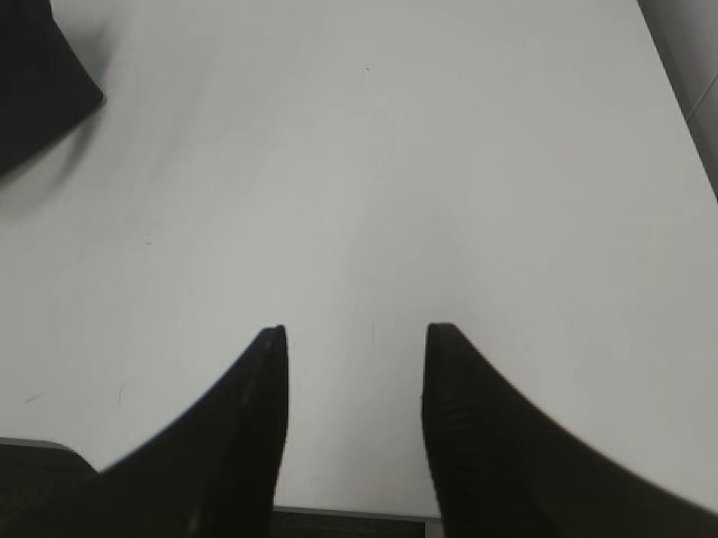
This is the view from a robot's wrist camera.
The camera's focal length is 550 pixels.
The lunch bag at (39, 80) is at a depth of 41 cm.
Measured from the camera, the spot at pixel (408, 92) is 50 cm away.
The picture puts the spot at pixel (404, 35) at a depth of 55 cm.
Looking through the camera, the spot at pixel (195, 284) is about 38 cm away.
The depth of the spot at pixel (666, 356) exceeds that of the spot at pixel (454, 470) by 27 cm.
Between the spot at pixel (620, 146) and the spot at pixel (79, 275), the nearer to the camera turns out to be the spot at pixel (79, 275).
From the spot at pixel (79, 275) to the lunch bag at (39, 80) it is 15 cm.
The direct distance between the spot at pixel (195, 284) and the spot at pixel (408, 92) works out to 26 cm.
